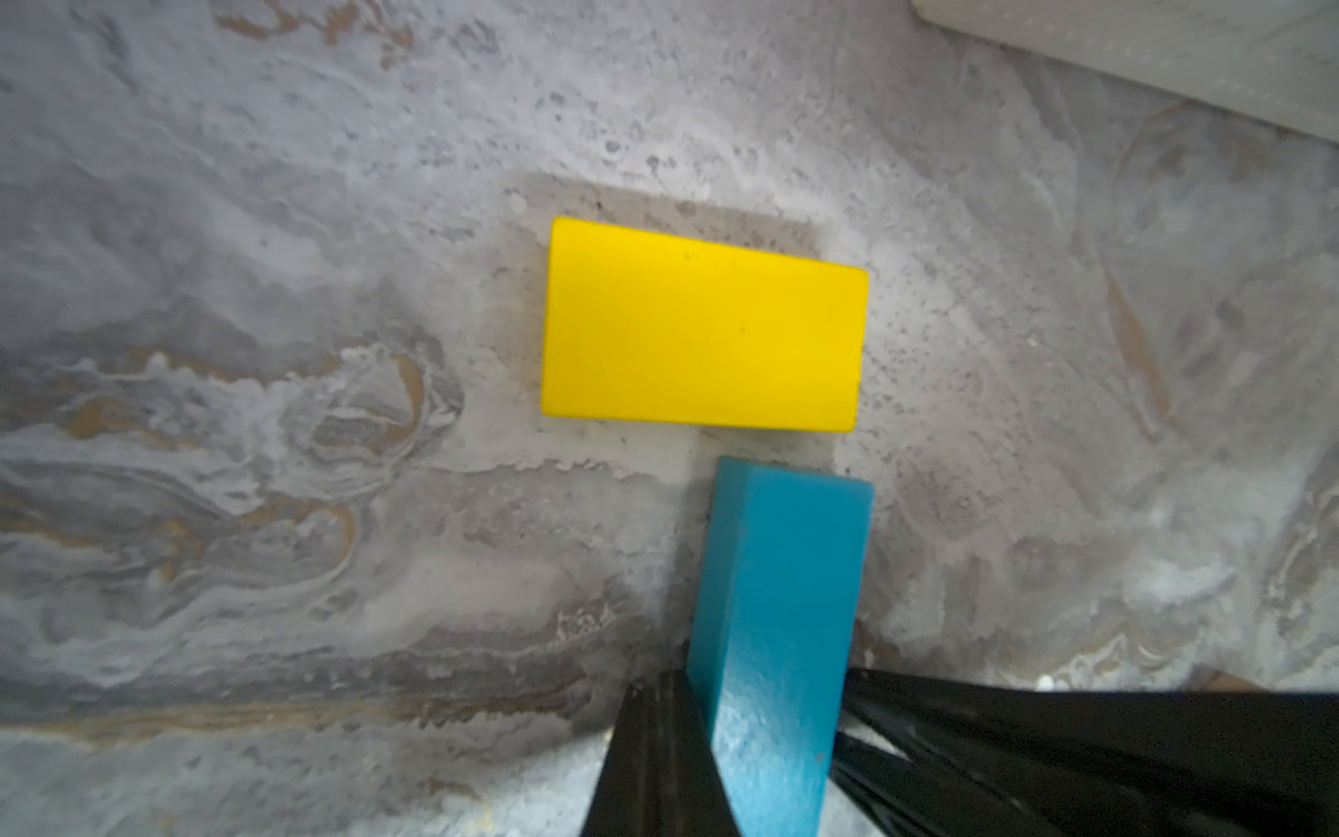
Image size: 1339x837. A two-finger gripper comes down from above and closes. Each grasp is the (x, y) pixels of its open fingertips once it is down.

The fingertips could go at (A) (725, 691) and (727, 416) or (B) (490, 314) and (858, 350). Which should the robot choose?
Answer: B

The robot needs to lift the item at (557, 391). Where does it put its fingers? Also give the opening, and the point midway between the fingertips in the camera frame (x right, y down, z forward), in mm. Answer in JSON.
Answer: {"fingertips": [[473, 358], [870, 323]], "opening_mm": 82, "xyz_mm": [7, -16, 92]}

